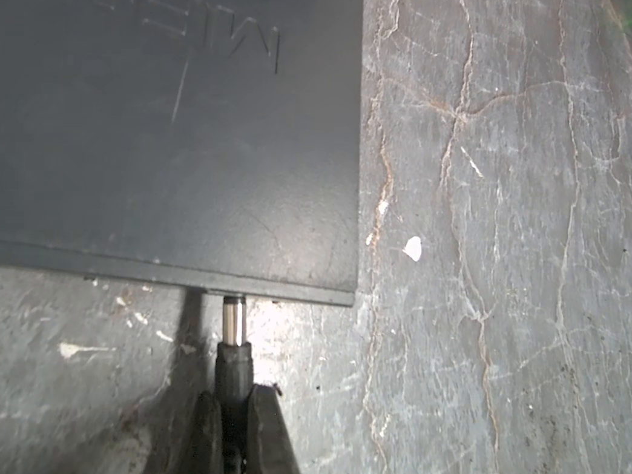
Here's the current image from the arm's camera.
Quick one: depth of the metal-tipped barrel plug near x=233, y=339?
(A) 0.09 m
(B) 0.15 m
(A) 0.09 m
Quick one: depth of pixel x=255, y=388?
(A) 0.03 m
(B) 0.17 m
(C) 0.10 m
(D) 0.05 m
(C) 0.10 m
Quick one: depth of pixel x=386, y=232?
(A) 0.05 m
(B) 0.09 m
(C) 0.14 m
(C) 0.14 m
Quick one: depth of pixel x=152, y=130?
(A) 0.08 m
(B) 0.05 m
(A) 0.08 m
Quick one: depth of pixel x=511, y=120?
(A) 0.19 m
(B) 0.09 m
(A) 0.19 m
